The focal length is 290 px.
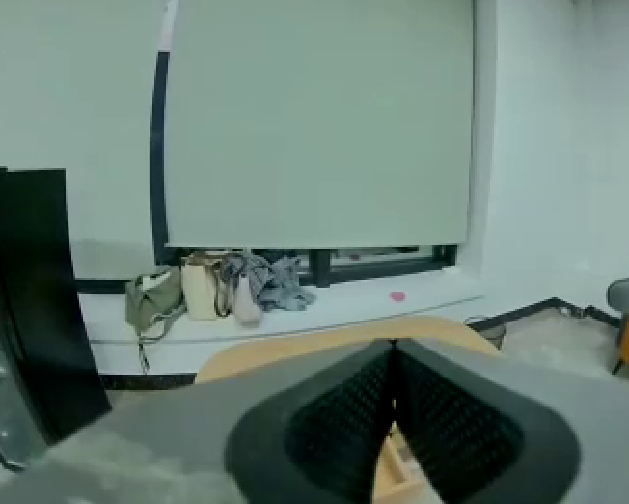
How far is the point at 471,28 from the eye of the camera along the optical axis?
4.092ft

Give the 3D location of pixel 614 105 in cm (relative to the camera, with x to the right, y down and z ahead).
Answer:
(208.0, -94.9, 118.1)

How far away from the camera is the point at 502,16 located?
1.09 metres

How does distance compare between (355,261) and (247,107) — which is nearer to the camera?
(247,107)

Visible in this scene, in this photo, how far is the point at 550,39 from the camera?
1.18 metres

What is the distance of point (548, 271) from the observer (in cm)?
175.9

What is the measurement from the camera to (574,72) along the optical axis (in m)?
1.29

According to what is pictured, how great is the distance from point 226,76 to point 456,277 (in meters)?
1.75

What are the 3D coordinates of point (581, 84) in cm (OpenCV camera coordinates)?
(194.3, -118.0, 132.7)

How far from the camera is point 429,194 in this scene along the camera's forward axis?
1.54m

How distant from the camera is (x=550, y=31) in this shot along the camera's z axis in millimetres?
1163

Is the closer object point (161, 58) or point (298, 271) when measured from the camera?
point (161, 58)

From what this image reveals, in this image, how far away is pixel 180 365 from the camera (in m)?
1.37

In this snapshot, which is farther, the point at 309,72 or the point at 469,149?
the point at 469,149

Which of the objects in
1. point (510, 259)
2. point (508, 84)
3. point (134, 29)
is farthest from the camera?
point (510, 259)

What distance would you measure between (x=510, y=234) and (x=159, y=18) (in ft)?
7.37

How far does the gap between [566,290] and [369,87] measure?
2177mm

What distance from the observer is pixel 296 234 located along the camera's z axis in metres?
1.53

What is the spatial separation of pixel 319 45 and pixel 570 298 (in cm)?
255.8

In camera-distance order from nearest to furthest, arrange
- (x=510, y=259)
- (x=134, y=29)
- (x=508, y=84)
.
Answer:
(x=134, y=29), (x=508, y=84), (x=510, y=259)

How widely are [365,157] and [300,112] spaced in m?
0.41

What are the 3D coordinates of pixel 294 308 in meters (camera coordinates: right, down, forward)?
(-0.097, 0.265, 1.419)

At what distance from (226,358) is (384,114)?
4.268ft
